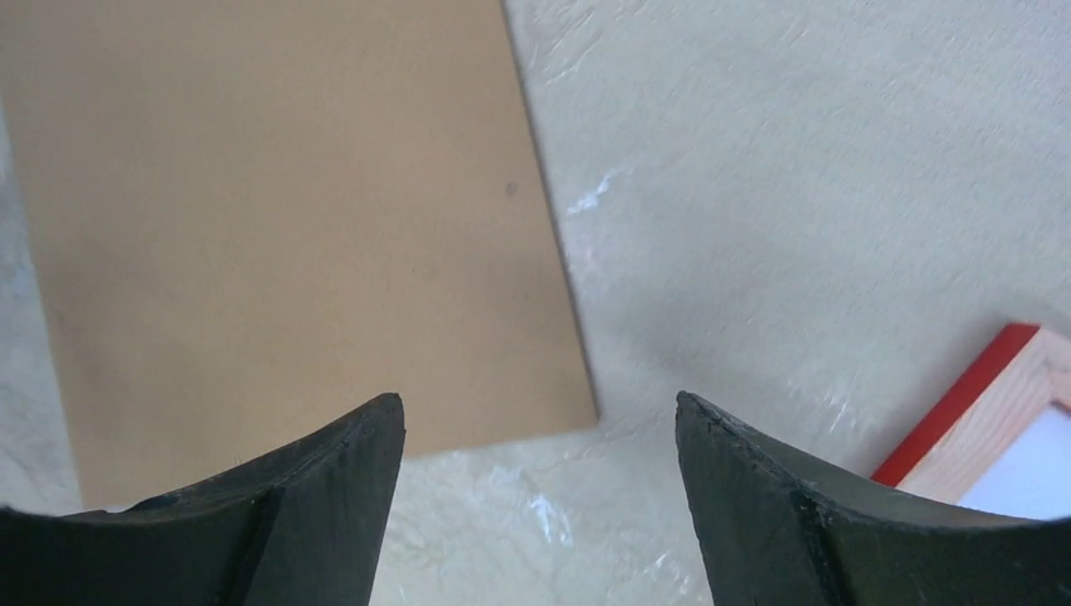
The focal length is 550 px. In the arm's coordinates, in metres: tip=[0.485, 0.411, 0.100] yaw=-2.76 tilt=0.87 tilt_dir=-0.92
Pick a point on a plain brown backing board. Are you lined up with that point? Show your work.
Plain brown backing board: pixel (277, 167)
Where the gripper would land, going straight down: (597, 378)
Offset right in the picture ≈ -0.155 m
Offset up in the picture ≈ 0.097 m
Picture right, in the arm's axes = (cos(yaw), sin(yaw)) = (cos(-2.76), sin(-2.76)) = (-0.928, -0.372)
Picture up, in the arm's axes = (-sin(yaw), cos(yaw)) = (0.372, -0.928)
Move = offset right · picture right + offset up · picture up = -0.155 · (-0.928, -0.372) + 0.097 · (0.372, -0.928) = (0.180, -0.032) m
Target = tip + move = (0.485, 0.411) + (0.180, -0.032) = (0.665, 0.379) m
Distance to move = √(0.180² + (-0.032)²) = 0.183 m
Lined up (within 0.02 m)? 0.183 ≥ 0.02, so no
